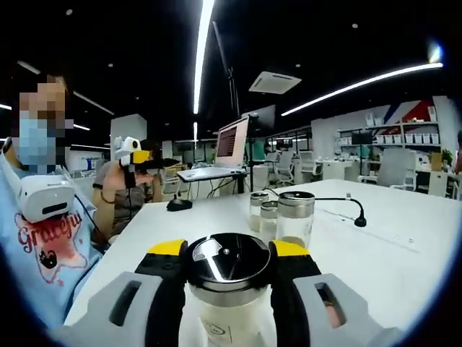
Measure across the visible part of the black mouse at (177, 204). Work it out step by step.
True size ~ 9.4 cm
Endpoints: (167, 204), (192, 204)
Size in pixels = 192 - 167 = 25 px
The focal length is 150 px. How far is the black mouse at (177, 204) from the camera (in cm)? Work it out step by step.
Depth = focal length * true size / size in pixels = 150 * 9.4 / 25 = 56.4 cm
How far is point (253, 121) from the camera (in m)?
1.980
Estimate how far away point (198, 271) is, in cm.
7.3
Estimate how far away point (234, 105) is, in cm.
81.3
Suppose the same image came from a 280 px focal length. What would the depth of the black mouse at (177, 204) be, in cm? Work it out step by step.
Depth = focal length * true size / size in pixels = 280 * 9.4 / 25 = 105.3 cm
